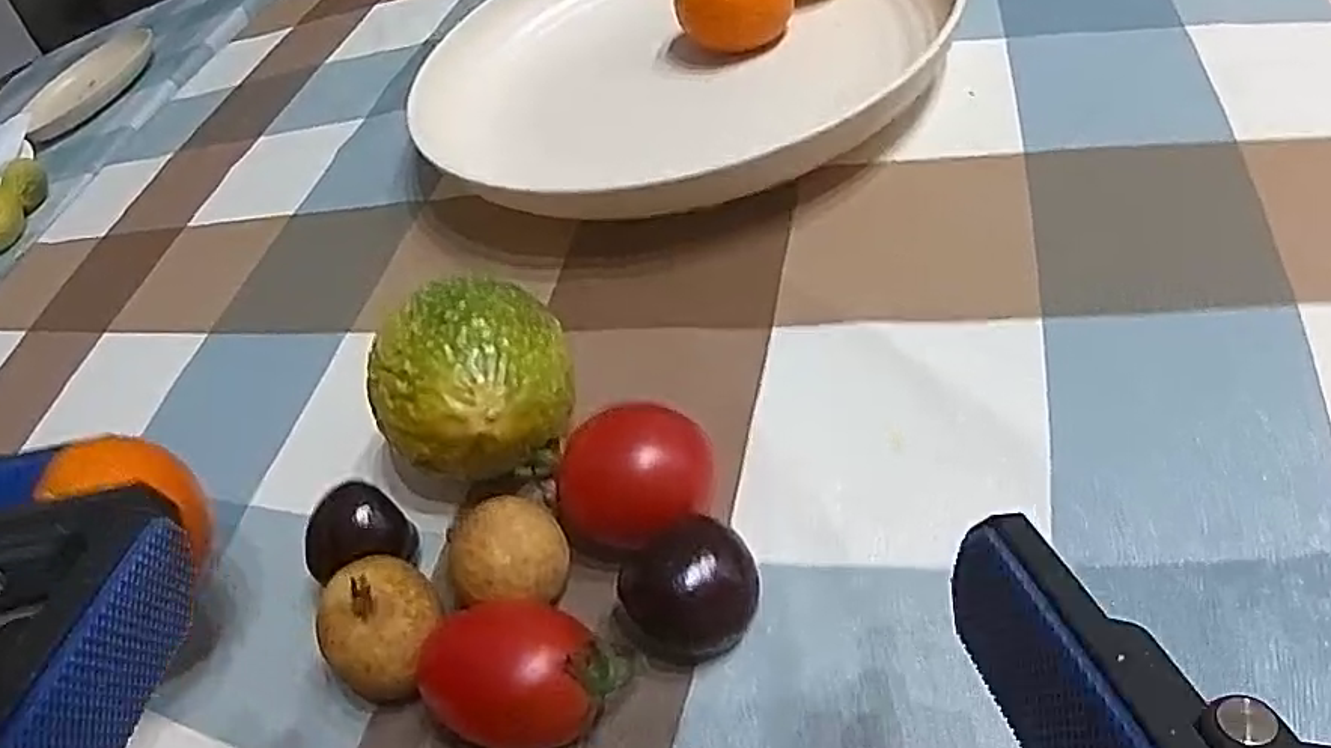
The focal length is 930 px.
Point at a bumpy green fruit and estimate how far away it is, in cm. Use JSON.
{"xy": [472, 381], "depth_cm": 18.6}
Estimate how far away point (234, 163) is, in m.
0.410
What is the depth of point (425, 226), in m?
0.310
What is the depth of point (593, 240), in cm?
27.2
